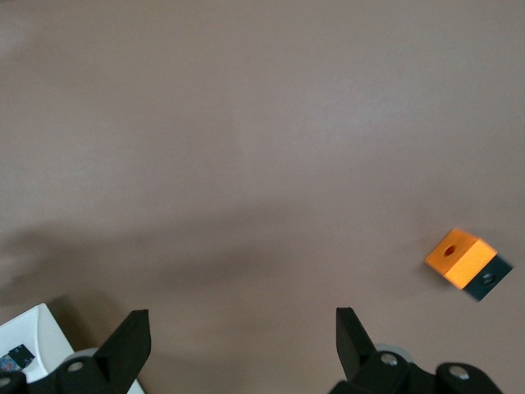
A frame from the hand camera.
**What is the forward (approach-axis) distance from the jaw tips to the orange block?
[A] 49.1 centimeters
[B] 86.0 centimeters
[C] 28.1 centimeters
[D] 16.0 centimeters**
C

**What side-to-side motion aligns the claw with the orange block?
[A] right 29.7 centimeters
[B] left 29.7 centimeters**
A

